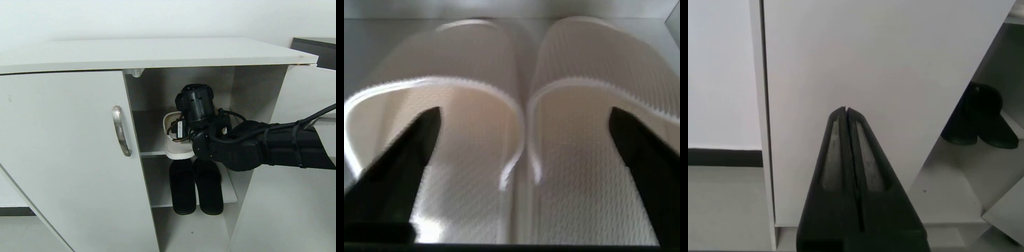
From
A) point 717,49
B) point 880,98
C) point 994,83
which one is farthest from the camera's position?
point 994,83

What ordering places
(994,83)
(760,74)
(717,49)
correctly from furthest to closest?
(994,83)
(717,49)
(760,74)

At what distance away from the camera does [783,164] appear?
0.273 m

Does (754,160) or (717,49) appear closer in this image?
(717,49)

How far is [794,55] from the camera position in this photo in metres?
0.191

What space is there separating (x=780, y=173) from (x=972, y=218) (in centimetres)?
38.9

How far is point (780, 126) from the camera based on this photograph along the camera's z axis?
23.6cm

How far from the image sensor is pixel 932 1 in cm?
18.9

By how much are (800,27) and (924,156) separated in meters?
0.219

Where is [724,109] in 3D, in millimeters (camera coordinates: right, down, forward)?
(-271, -34, 471)

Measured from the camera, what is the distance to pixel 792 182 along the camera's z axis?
0.984 feet

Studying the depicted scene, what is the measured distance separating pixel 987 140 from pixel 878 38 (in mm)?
269

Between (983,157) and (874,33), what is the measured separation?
41.4cm

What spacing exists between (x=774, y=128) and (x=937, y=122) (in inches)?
6.89

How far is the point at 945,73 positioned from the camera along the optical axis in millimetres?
236

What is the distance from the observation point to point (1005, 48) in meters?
0.473

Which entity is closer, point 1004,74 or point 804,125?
point 804,125

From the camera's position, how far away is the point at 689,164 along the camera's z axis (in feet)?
1.766

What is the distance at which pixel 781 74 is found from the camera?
19.9 centimetres

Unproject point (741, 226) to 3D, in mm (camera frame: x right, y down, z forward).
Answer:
(-236, 209, 476)

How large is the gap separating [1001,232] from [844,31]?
0.634 metres

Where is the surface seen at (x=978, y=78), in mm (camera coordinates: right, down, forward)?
(250, -99, 535)
